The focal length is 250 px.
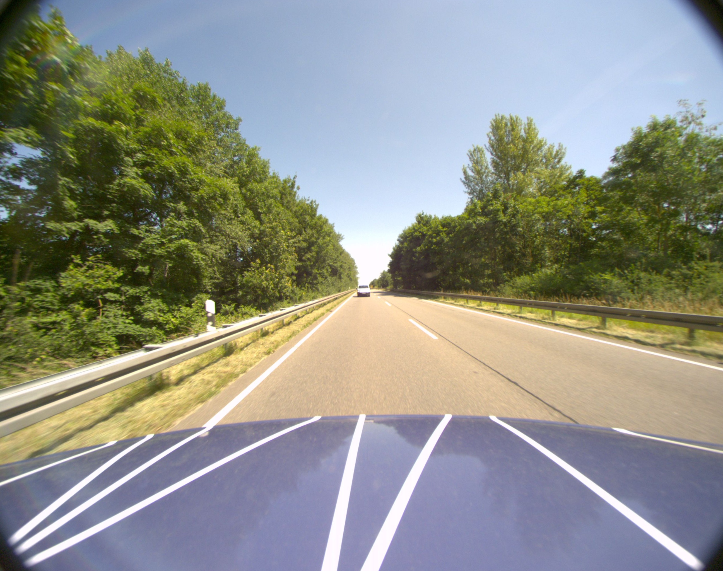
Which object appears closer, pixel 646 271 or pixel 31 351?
pixel 31 351

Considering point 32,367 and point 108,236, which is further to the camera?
point 108,236

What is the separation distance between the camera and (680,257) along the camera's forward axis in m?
13.2

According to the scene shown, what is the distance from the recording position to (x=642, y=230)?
15.0 meters

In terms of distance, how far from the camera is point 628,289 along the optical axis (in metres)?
11.7

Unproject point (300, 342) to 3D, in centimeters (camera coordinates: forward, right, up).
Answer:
(758, -186, -162)

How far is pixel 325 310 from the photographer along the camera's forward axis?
16.6 metres

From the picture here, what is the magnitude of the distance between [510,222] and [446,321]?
16.5 meters

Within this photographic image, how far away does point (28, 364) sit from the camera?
6016 mm

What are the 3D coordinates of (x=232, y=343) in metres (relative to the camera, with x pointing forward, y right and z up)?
(5.19, -2.67, -1.14)

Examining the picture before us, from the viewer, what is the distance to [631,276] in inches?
472

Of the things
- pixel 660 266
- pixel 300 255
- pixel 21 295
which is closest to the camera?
pixel 21 295

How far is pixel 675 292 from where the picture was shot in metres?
10.5

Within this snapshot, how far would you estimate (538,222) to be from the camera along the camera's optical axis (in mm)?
23454

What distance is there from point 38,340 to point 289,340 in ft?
18.6

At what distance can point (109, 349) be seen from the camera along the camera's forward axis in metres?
8.17

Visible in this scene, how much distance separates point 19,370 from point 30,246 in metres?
7.50

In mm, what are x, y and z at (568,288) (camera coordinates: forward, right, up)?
(14001, 11327, -3)

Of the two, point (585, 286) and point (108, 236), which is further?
point (585, 286)

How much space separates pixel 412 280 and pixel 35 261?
4496cm

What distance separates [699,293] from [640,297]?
65.4 inches

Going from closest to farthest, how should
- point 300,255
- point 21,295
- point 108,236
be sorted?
point 21,295
point 108,236
point 300,255

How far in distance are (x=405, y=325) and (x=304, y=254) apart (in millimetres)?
18110
